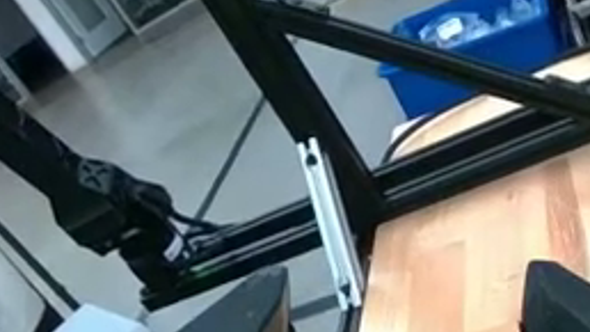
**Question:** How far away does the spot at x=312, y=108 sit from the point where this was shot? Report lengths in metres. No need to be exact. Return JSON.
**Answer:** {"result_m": 0.6}

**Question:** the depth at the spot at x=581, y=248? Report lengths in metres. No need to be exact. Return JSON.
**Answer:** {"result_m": 0.5}

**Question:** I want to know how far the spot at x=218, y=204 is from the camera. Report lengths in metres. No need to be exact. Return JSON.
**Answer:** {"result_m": 3.2}

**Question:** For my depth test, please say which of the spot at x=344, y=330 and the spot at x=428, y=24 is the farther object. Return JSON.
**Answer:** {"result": "spot at x=428, y=24"}

